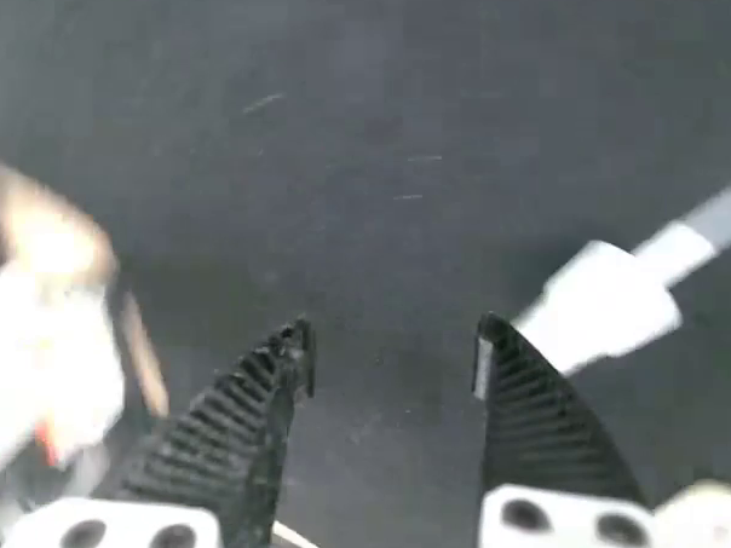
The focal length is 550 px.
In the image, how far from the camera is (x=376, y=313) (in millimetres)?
180

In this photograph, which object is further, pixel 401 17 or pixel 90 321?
pixel 90 321

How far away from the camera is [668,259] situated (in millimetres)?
146

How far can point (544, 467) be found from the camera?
0.286ft

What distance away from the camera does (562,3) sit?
12.4 cm

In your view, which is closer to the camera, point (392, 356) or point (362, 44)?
point (362, 44)

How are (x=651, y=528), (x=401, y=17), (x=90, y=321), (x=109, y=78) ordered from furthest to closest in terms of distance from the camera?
(x=90, y=321)
(x=109, y=78)
(x=401, y=17)
(x=651, y=528)

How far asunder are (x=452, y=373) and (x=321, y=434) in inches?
2.50

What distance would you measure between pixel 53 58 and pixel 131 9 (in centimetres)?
3.4

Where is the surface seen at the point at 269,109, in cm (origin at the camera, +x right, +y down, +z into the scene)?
(-2.7, -4.7, 15.5)

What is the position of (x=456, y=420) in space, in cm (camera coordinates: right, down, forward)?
(3.2, 5.1, 19.4)

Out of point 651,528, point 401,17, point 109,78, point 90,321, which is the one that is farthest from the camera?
point 90,321

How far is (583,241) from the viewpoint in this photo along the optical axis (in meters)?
0.150

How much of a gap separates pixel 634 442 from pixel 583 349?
0.047 metres

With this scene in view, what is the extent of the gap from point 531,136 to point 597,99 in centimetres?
1.7

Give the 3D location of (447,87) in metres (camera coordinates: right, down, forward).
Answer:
(0.021, -0.047, 0.139)

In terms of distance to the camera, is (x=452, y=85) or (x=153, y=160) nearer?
(x=452, y=85)

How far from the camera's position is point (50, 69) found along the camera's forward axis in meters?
0.167

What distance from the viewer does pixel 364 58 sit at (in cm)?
14.1

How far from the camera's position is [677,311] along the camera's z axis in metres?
0.153

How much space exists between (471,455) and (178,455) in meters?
0.134

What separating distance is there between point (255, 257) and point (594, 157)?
10.6cm

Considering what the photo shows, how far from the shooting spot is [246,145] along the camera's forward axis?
16.2 cm
